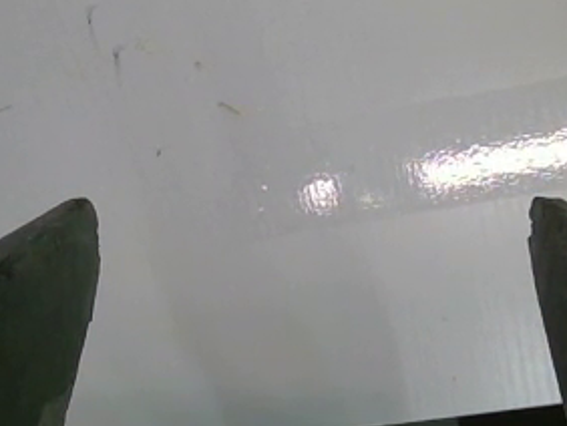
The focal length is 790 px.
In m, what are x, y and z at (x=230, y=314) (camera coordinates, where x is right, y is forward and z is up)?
(-0.024, 0.371, -0.046)

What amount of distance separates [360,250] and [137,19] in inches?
5.33

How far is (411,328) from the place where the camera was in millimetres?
360

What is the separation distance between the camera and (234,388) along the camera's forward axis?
39.2 cm

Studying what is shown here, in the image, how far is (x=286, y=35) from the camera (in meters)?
0.300

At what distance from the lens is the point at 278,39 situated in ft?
0.989

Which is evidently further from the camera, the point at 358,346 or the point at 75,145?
the point at 358,346

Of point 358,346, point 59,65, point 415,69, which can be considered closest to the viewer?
point 415,69

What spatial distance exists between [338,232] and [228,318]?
0.232ft

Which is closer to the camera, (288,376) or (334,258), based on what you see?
(334,258)

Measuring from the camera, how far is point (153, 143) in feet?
1.091

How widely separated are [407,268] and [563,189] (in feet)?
0.246

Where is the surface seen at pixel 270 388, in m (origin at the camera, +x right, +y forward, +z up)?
(-0.006, 0.389, -0.084)

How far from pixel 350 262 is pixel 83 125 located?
129mm

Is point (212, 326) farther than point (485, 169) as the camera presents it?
Yes

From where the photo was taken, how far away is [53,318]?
0.128m

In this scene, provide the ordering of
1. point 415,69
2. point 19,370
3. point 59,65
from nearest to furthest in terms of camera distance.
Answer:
point 19,370 → point 415,69 → point 59,65

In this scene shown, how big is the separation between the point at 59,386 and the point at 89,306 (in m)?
0.021

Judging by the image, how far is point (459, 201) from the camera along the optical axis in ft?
1.068

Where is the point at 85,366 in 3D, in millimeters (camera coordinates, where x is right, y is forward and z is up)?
(-96, 399, -74)

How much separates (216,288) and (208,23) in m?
0.125

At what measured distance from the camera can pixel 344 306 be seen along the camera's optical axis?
0.359 m

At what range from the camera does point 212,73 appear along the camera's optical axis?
1.026 ft
